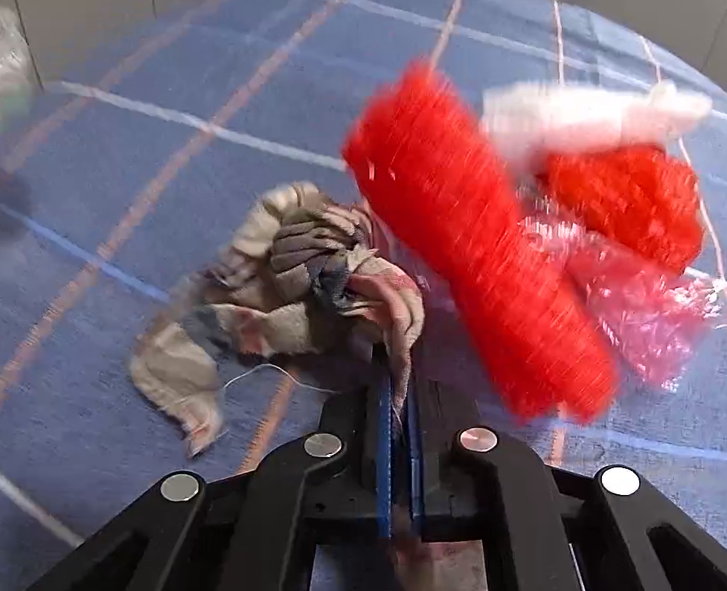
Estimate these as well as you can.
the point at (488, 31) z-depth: 12.0in
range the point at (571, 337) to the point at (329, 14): 11.7in
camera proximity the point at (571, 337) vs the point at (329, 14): The point at (571, 337)
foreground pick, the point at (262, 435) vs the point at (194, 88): The point at (262, 435)
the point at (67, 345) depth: 5.5in
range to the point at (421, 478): 3.0in
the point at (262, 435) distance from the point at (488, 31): 12.8in
